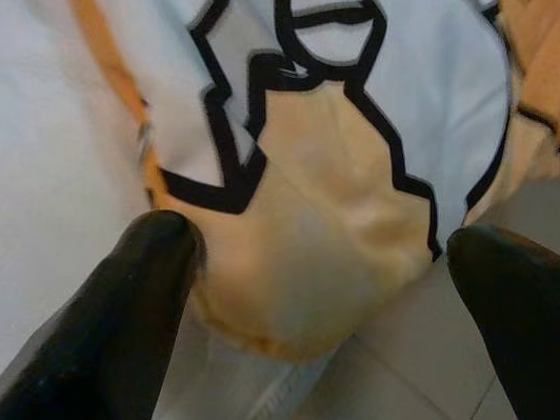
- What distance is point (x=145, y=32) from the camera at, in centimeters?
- 9.9cm
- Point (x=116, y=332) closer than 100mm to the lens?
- Yep
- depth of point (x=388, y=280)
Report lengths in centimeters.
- 12.8cm
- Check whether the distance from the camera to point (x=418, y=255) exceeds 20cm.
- Nope
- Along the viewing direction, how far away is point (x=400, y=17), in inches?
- 5.2in
